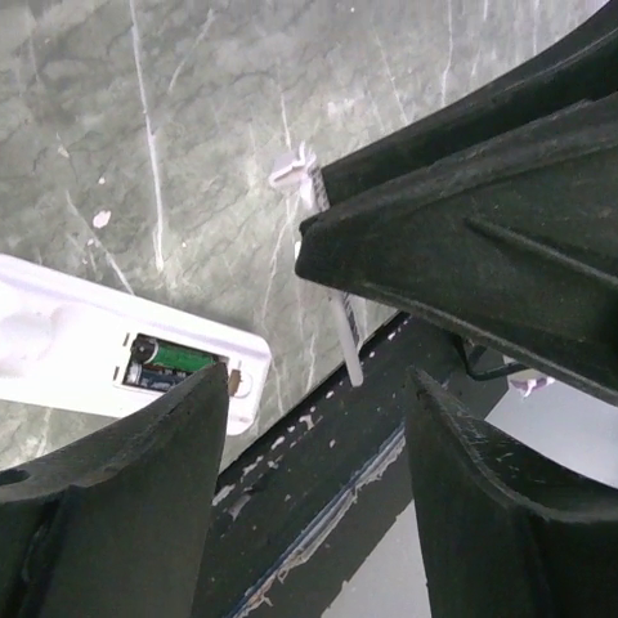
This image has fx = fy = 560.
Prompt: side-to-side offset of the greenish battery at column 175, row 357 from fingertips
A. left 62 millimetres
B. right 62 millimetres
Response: A

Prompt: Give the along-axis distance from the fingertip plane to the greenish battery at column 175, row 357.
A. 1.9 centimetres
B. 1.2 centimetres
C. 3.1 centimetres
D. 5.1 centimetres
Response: D

